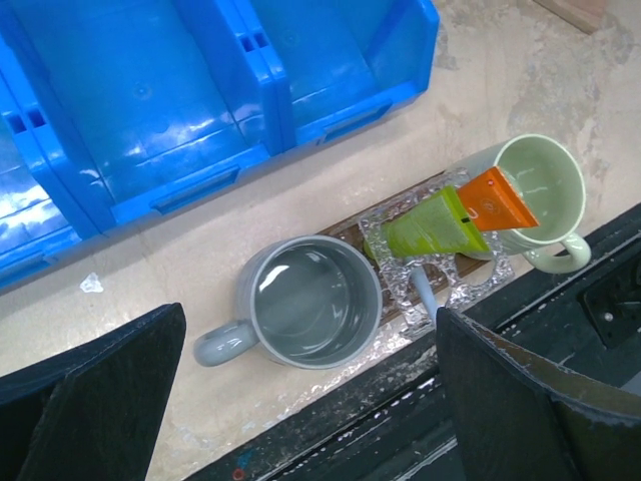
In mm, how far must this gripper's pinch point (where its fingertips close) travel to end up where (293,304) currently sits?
217

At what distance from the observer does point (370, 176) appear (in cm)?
43.3

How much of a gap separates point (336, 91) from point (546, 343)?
344mm

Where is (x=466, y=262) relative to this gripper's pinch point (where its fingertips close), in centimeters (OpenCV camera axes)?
(11.9, -0.8, 19.1)

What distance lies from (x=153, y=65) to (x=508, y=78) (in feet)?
1.252

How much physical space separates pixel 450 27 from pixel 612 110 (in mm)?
235

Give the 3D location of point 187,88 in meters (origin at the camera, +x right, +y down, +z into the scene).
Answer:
(-0.121, -0.139, 0.398)

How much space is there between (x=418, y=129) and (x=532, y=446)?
1.353ft

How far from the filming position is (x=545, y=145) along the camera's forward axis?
0.354 m

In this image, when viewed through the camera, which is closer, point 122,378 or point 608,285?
point 122,378

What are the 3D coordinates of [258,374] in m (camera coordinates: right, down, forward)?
(-0.054, 0.118, 0.383)

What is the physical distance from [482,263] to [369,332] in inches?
4.48

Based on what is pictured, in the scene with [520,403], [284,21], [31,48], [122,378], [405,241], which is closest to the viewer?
[520,403]

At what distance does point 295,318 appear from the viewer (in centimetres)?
36.1

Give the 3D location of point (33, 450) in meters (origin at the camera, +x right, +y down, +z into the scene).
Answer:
(-0.049, 0.036, 0.074)

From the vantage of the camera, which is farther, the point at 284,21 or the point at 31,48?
the point at 284,21

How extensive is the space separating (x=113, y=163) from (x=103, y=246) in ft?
0.234

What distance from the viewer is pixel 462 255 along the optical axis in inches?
13.48

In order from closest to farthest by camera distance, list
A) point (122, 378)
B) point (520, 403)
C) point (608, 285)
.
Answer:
point (520, 403), point (122, 378), point (608, 285)

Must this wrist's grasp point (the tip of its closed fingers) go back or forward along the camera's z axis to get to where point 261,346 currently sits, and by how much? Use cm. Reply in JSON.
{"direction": "forward", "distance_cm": 13.7}

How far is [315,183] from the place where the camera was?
41.9 cm

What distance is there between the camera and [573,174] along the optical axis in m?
0.356

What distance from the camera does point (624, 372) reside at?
0.469 m

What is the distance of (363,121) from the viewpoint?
16.07 inches

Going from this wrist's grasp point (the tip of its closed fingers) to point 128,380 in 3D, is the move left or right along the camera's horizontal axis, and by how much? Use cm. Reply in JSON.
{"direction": "left", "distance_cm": 4.4}

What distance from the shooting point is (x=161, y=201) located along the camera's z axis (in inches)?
13.11

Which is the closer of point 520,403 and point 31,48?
point 520,403
